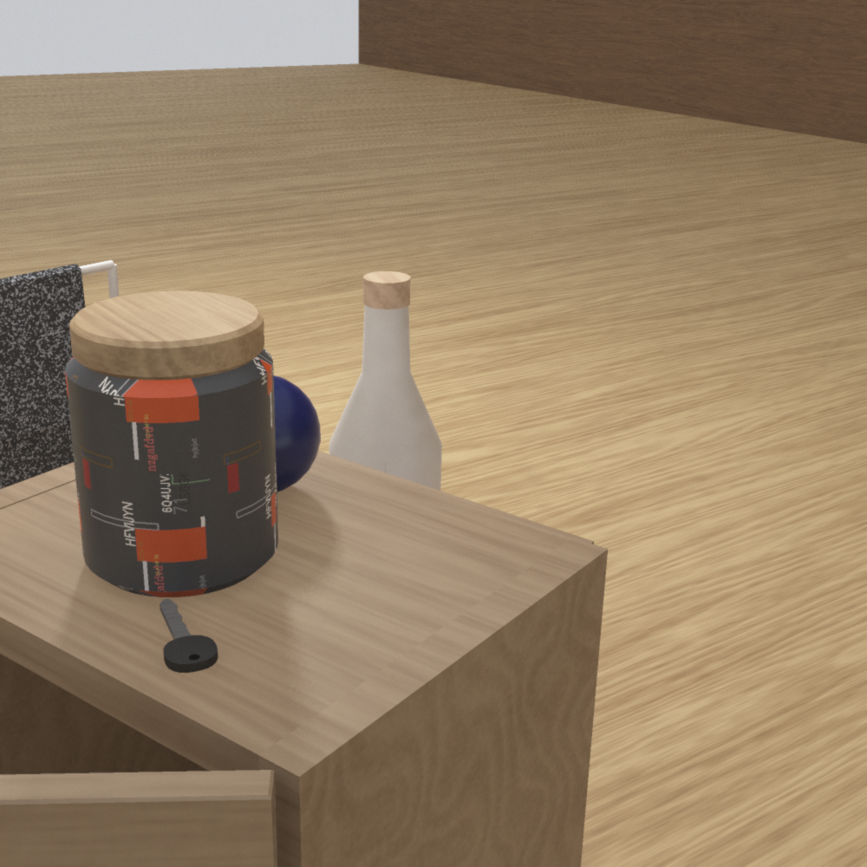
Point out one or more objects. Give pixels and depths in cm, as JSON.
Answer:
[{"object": "jar", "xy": [173, 441], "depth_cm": 44.3}]

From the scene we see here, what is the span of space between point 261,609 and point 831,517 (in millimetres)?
814

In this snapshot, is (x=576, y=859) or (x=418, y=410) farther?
(x=418, y=410)

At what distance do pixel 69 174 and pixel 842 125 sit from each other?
225.2cm

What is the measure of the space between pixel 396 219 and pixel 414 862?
2021 millimetres

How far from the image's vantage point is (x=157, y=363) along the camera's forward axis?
0.435 meters

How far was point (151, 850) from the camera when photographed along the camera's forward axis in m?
0.369

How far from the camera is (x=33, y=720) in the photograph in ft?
1.938

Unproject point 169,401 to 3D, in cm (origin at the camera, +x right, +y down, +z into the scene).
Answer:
(-9.7, -1.2, 43.7)

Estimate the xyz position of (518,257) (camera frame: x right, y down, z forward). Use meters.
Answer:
(0.151, -0.311, 2.107)

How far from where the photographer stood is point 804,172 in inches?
118.85

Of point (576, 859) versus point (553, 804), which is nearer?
point (553, 804)

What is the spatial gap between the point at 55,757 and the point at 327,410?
0.799 meters

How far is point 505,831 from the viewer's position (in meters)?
0.504

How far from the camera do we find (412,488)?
22.66 inches

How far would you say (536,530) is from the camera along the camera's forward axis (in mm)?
537

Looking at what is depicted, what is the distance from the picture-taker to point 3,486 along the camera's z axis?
87.3 centimetres

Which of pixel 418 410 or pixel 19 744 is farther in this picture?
pixel 418 410
